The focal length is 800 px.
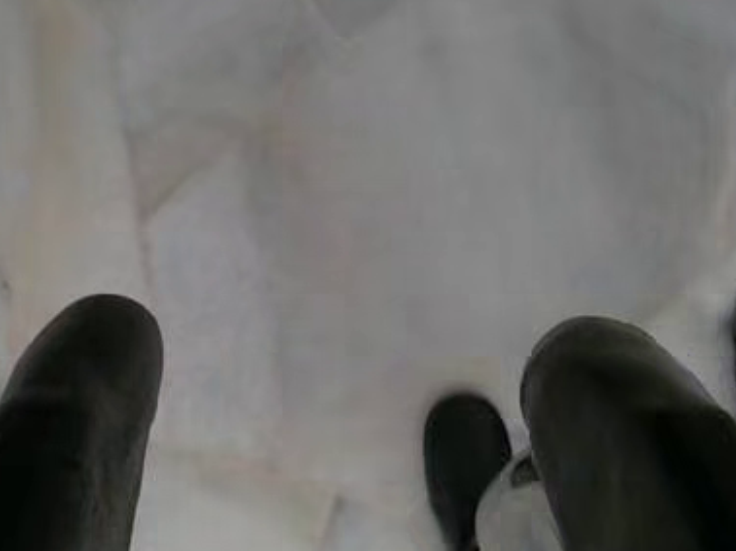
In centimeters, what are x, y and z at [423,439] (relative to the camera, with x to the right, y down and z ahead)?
(4.4, 13.2, 64.3)

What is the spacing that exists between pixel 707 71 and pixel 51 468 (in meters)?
0.69

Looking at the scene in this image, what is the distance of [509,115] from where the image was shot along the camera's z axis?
2.130 ft

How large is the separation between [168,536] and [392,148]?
14.48 inches

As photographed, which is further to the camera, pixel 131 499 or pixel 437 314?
pixel 437 314

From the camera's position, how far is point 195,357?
63.7 cm

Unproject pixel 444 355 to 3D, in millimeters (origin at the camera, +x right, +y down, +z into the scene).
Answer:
(61, 65, 649)

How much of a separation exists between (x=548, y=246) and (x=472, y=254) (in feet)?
0.20

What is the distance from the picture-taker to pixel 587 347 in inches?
3.61

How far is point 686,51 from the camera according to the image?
658mm

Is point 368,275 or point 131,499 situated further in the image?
point 368,275

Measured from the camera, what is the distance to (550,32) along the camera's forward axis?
0.65 metres

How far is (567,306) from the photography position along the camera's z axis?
656 millimetres

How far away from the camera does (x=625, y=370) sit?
83mm

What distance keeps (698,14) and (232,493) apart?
1.746ft

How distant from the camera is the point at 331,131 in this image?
64.0 cm

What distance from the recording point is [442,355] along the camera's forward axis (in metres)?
0.65

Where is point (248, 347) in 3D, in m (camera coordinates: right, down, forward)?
(-0.098, 0.058, 0.639)

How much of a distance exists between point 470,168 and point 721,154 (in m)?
0.20

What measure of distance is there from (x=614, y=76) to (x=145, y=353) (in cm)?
62.2

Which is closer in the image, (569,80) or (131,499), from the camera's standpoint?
(131,499)
